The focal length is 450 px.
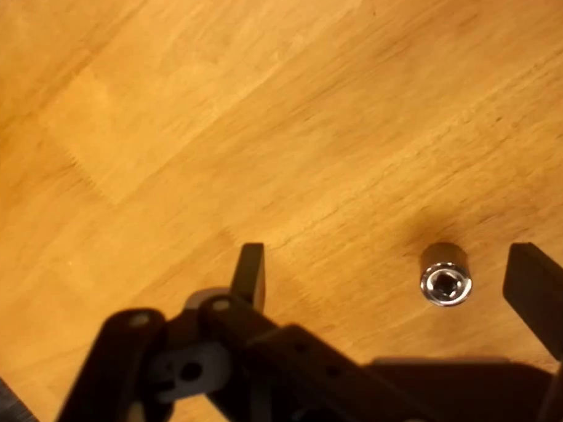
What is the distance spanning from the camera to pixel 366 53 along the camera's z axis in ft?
0.786

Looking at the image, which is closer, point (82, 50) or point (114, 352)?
point (114, 352)

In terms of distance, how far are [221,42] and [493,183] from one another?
0.566 ft

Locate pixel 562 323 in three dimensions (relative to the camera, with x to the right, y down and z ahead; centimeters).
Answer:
(8.0, 3.2, 12.4)

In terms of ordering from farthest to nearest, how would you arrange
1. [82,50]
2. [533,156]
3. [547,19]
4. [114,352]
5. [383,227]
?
[82,50] > [383,227] > [533,156] > [547,19] > [114,352]

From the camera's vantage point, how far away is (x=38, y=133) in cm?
32.1

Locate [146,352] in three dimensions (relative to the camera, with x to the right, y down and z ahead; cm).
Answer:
(-2.8, 3.0, 9.7)

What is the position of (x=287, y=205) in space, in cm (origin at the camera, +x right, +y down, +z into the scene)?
(0.4, -0.4, 28.1)

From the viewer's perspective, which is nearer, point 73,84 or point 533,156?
point 533,156

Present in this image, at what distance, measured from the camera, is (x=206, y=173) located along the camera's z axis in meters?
0.292

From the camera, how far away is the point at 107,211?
12.79 inches

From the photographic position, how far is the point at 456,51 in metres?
0.226

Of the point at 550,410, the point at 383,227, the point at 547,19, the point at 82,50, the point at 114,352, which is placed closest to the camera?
the point at 550,410

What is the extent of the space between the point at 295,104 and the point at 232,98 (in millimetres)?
39

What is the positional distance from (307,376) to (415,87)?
19.5 cm

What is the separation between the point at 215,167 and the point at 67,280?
6.38 inches

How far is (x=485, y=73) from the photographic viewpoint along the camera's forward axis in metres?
0.225

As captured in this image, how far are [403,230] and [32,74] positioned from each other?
26.1 centimetres

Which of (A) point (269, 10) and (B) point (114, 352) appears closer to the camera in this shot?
(B) point (114, 352)

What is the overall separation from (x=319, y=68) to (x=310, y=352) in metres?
0.194

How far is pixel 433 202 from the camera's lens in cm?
25.3

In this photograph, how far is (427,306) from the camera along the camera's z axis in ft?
0.901

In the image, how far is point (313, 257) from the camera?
288mm
